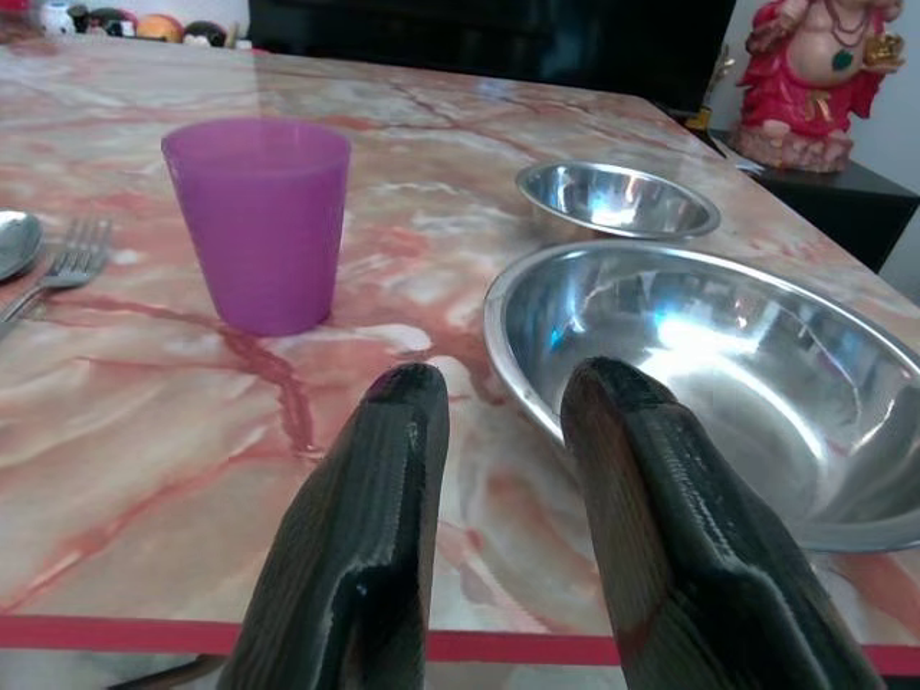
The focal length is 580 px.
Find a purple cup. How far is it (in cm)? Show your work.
Pixel: (276, 222)
Edge pixels: (187, 224), (340, 230)
Apparent size = √((340 − 187)² + (230 − 224)²) = 153 px
Physical size ≈ 6.2 cm
Distance from the camera = focal length × physical size / apparent size = 580 × 6.2 / 153 = 23.5 cm
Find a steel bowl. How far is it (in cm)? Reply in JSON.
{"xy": [582, 200], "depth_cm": 38.5}
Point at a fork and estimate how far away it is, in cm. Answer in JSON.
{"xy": [78, 262], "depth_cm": 30.1}
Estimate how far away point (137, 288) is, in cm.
29.1
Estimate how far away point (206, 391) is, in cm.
23.5
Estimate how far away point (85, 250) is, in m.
0.312
